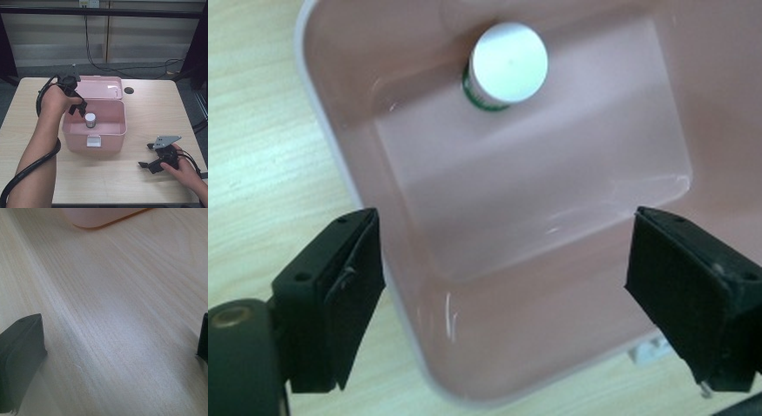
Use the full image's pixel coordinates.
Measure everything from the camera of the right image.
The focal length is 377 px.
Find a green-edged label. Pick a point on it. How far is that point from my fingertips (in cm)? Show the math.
Where the fingertips would meet: at (501, 232), depth ≈ 11.4 cm
Green-edged label: at (507, 61), depth ≈ 19.3 cm
Forward = object depth - fingertip depth = 19.3 - 11.4 = 7.9 cm
Right of the fingertips ≈ 0.9 cm
Down from the fingertips ≈ -8.3 cm
Distance = √(forward² + right² + down²) = √(7.9² + 0.9² + (-8.3)²) = 11.5 cm
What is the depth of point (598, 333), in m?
0.16
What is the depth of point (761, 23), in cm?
19.8
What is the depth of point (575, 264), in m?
0.25
